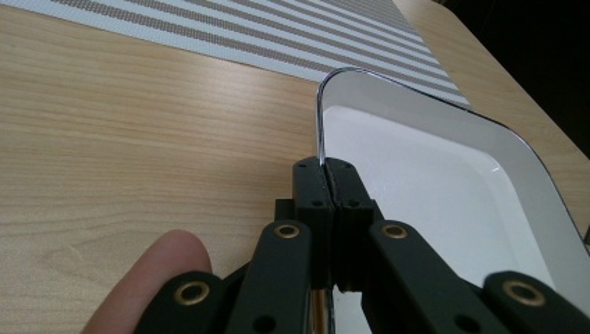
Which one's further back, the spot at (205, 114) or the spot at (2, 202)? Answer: spot at (205, 114)
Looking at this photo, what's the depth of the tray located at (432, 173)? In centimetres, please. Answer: 17.3
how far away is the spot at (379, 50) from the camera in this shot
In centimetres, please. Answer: 30.0
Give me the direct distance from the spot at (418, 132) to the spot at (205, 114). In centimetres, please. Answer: 12.5
